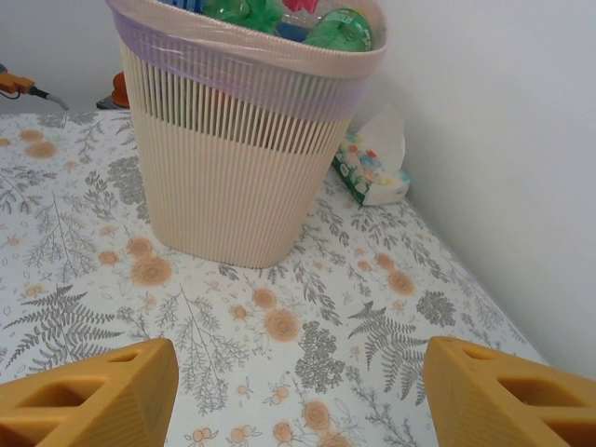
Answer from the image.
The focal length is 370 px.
more distant: the spot at [202, 321] or the spot at [421, 212] ... The spot at [421, 212]
depth to the spot at [383, 367] ... 435 mm
the spot at [89, 232] observed depth ... 468 mm
